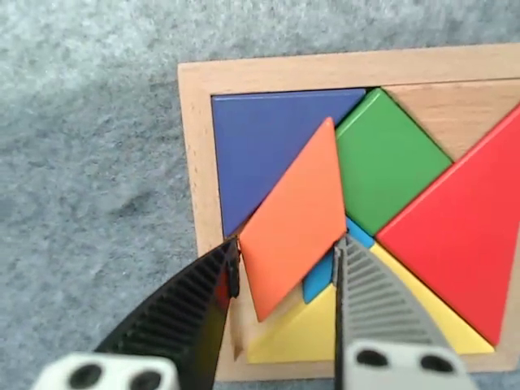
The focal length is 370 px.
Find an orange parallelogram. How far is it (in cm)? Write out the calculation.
Pixel: (292, 220)
Edge pixels: (266, 197), (331, 246)
Size in pixels = sqrt((331 - 266)^2 + (246 - 197)^2) = 81 px
Real size ≈ 2.6 cm
Distance = focal length * real size / size in pixels = 370 * 2.6 / 81 = 11.9 cm
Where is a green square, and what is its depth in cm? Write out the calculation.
Pixel: (386, 158)
Edge pixels: (339, 126), (411, 199)
Size in pixels = sqrt((411 - 339)^2 + (199 - 126)^2) = 103 px
Real size ≈ 3.4 cm
Distance = focal length * real size / size in pixels = 370 * 3.4 / 103 = 12.2 cm
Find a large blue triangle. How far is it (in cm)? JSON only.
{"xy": [260, 138], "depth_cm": 11.5}
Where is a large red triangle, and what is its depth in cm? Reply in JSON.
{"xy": [463, 244], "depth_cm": 12.3}
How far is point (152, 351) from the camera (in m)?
0.081
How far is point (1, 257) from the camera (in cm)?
13.7
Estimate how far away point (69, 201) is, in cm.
13.0
